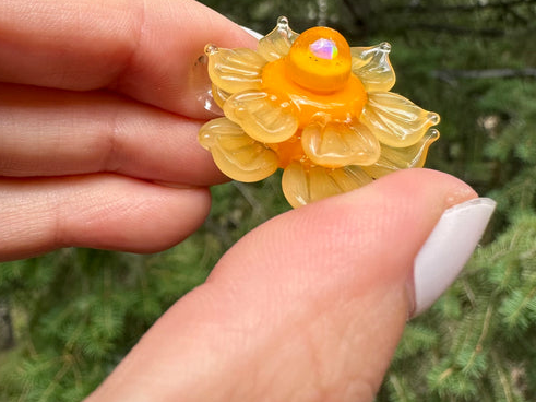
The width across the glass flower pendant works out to 0.028 m.
